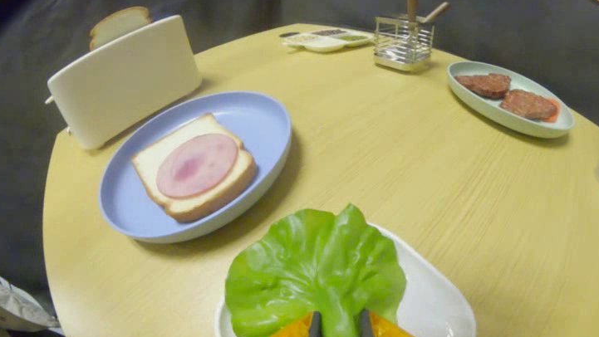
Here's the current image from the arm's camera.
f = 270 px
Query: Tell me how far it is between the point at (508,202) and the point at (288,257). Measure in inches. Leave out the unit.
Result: 7.7
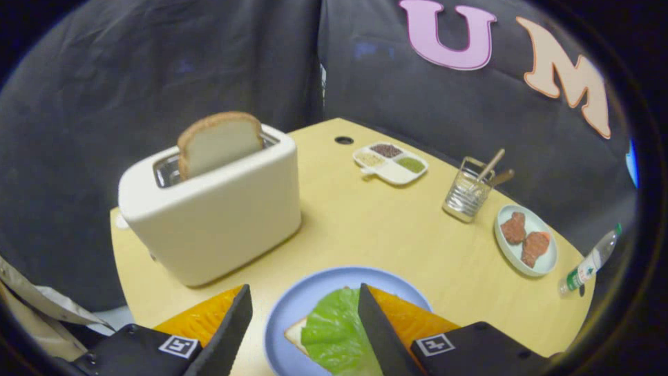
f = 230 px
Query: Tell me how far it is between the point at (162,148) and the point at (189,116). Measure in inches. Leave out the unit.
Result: 6.2
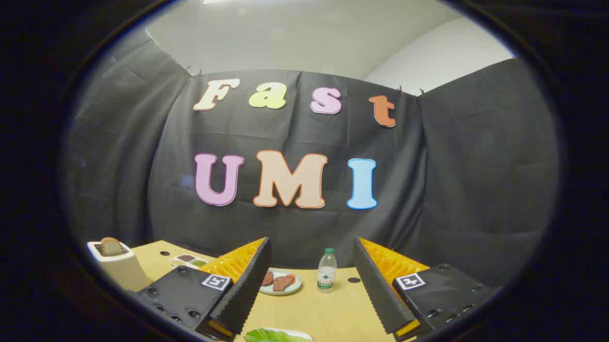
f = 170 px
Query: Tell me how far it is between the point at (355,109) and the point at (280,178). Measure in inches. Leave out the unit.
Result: 25.7
